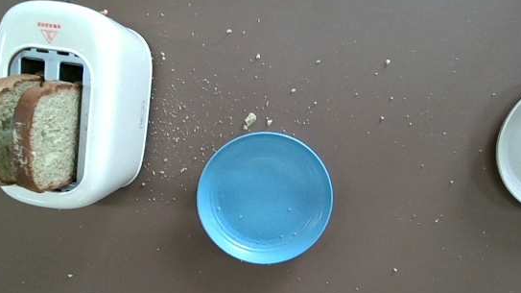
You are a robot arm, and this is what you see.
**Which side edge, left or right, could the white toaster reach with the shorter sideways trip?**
left

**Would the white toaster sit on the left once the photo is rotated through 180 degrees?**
no

